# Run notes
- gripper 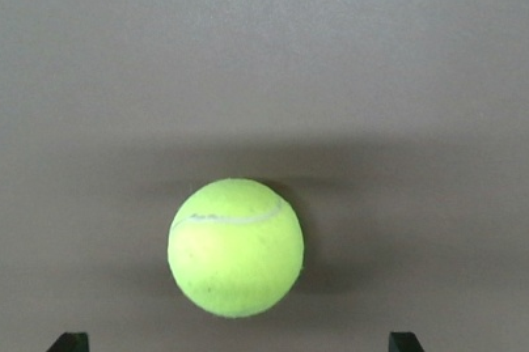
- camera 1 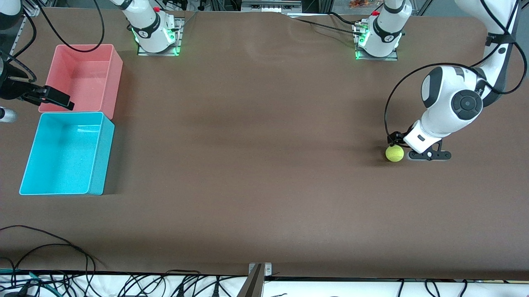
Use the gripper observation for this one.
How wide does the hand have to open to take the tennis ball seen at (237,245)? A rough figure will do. 7 cm
